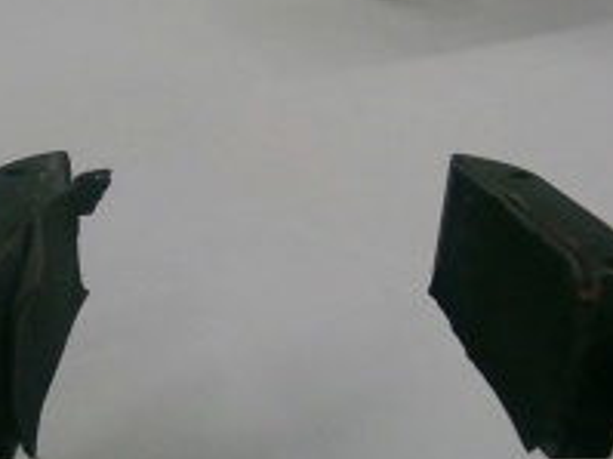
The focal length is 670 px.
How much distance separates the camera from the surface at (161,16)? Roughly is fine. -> 0.28 metres
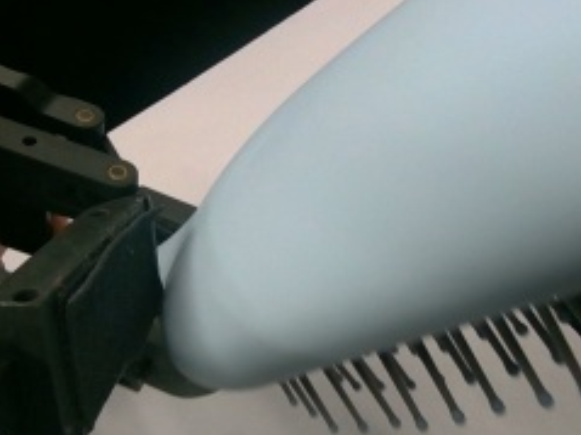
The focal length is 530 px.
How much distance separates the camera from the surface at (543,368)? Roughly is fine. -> 0.15 metres
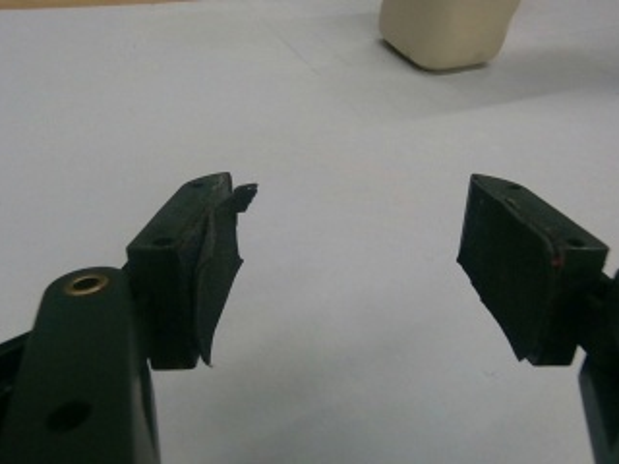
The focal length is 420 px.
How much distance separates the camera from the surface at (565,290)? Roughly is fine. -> 0.07 metres
